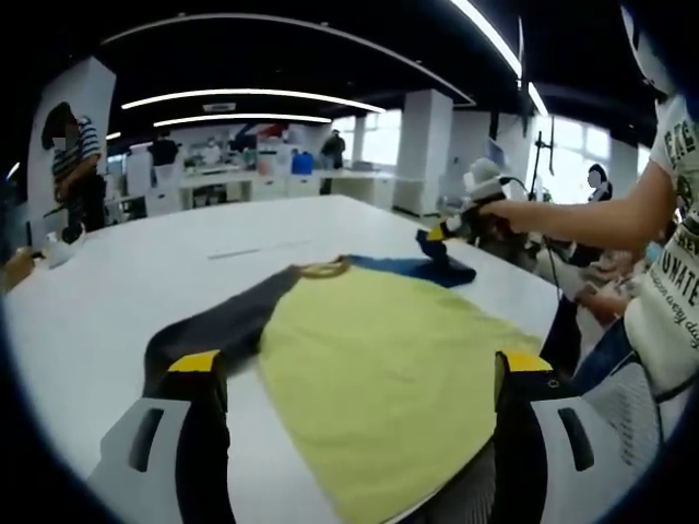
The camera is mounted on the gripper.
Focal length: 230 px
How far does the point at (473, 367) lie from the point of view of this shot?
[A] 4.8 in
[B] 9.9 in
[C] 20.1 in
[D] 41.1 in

B

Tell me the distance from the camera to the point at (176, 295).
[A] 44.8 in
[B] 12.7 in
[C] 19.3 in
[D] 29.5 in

B

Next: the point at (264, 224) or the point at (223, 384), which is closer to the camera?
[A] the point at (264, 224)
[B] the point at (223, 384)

B

